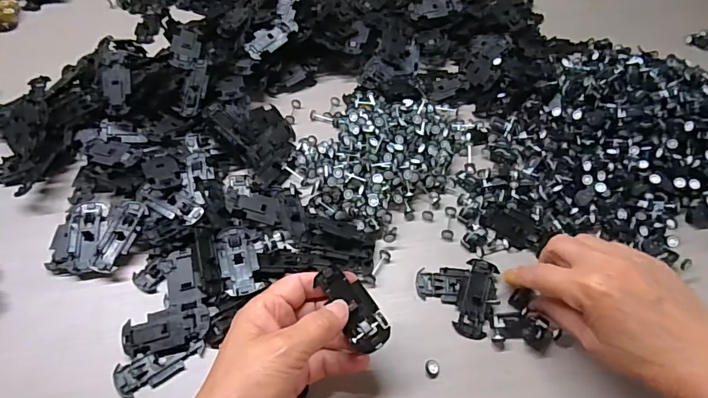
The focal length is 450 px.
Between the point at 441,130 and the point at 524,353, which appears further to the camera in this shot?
the point at 441,130

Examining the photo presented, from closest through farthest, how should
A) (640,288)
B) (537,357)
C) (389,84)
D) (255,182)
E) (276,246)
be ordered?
(640,288)
(537,357)
(276,246)
(255,182)
(389,84)

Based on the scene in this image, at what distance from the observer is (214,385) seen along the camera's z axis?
251 mm

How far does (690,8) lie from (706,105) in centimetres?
32.2

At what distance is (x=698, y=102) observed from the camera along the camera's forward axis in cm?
44.7

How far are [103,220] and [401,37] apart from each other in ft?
1.267

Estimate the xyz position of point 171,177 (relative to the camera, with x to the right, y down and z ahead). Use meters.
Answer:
(-0.168, -0.020, 0.416)

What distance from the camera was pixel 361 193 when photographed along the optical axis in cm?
41.0

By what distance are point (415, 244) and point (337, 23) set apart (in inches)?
11.92

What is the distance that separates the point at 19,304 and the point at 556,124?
0.533 metres

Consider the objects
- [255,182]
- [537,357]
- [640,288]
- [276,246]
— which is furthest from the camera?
[255,182]

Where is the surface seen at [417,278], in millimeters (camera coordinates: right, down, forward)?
(54, 68, 385)

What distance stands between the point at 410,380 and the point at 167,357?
0.600 feet

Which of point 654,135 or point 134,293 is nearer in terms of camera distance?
point 134,293

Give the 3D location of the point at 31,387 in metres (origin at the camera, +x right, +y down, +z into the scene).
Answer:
(-0.237, 0.139, 0.331)

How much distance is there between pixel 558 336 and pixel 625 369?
2.56 inches

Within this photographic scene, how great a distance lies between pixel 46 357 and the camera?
0.343 meters

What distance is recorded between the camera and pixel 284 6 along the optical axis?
0.515 m

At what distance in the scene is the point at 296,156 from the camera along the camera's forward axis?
453 mm

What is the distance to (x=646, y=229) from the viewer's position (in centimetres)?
39.9

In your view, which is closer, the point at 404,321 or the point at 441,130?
the point at 404,321

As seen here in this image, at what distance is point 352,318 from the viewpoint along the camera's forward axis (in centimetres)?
31.4

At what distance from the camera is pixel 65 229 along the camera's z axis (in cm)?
40.2
